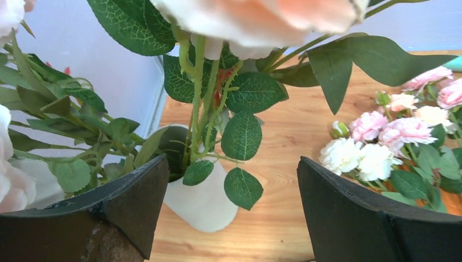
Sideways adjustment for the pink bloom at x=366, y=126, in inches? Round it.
right by 9 inches
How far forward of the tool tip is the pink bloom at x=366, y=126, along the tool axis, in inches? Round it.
7 inches
